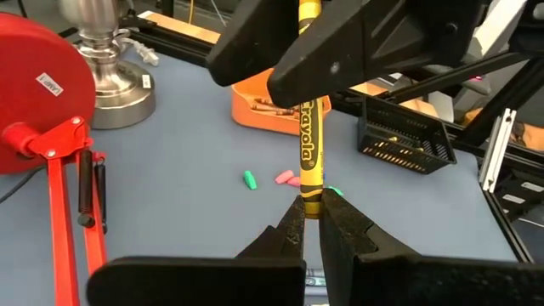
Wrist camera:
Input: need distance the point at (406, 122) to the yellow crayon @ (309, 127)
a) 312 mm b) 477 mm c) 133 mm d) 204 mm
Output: b) 477 mm
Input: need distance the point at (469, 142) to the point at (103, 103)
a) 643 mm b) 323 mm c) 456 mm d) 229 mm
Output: a) 643 mm
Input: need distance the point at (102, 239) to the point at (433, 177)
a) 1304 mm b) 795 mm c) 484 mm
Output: c) 484 mm
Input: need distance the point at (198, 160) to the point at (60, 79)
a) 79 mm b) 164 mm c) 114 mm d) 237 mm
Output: b) 164 mm
